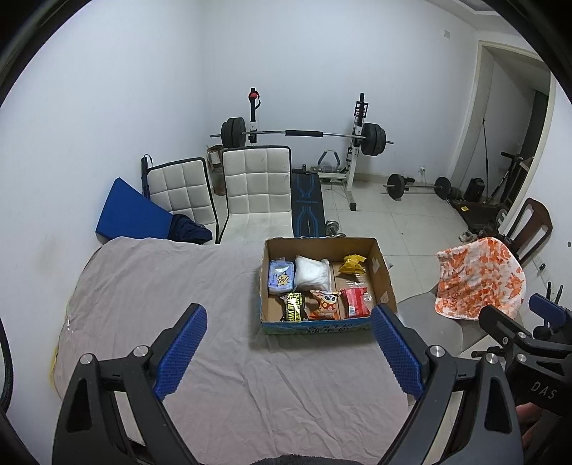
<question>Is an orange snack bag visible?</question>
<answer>Yes.</answer>
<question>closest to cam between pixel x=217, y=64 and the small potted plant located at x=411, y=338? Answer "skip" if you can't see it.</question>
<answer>skip</answer>
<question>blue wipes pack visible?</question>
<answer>Yes.</answer>
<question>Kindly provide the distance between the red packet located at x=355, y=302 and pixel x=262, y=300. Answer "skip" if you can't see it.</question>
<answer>~10.2 inches.</answer>
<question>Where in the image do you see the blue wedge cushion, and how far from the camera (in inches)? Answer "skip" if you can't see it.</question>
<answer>x=131, y=216, 35.2 inches</answer>
